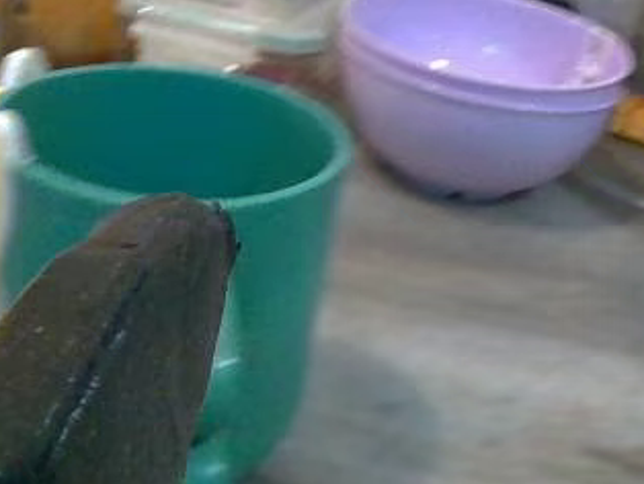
If I'm looking through this camera, how far away is the point at x=573, y=142? Give it in cm.
=> Approximately 36 cm.
Please compare the point at x=427, y=224 and the point at x=441, y=54 and say which is nearer to the camera.
=> It looks like the point at x=427, y=224 is nearer.
Find the distance between the point at x=173, y=415 and the camera. Give it in cm.
=> Looks like 8 cm.
Based on this photo, what's the distance between the point at x=173, y=415 and the point at x=478, y=284? Give it in cm.
=> It's about 25 cm.
How much distance separates the camera from the point at x=54, y=101? Give it in cm.
=> Maybe 20 cm.
distance from the point at x=511, y=370 to the point at x=573, y=142? Give it in cm.
=> About 13 cm.
